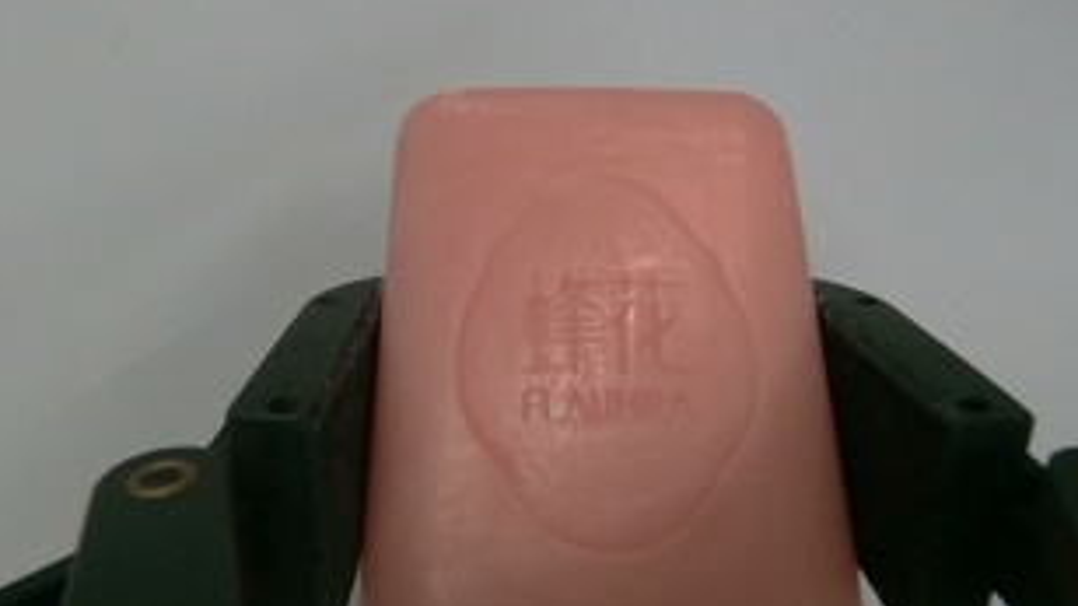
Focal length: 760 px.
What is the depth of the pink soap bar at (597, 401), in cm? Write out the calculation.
Actual size ~ 4.5 cm
Edge pixels: (376, 401), (824, 401)
Size in the image = 824 - 376 = 448 px
Depth = focal length * actual size / size in the image = 760 * 4.5 / 448 = 7.6 cm
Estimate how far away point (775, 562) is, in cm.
6.9
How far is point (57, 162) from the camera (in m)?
0.166
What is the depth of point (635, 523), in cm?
6.8
